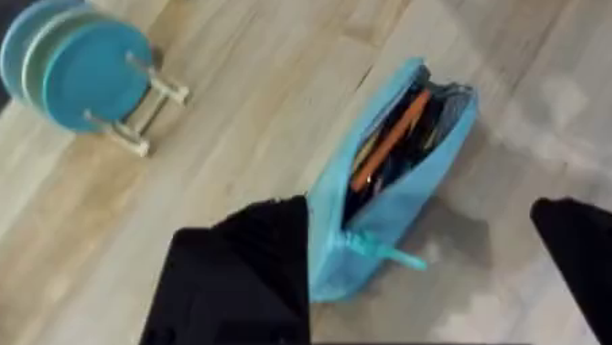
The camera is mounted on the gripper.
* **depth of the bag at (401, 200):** 0.406 m.
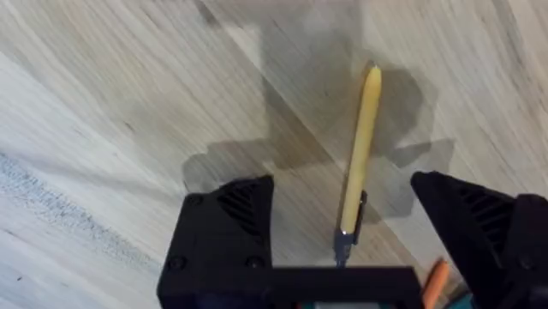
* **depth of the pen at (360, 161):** 0.204 m.
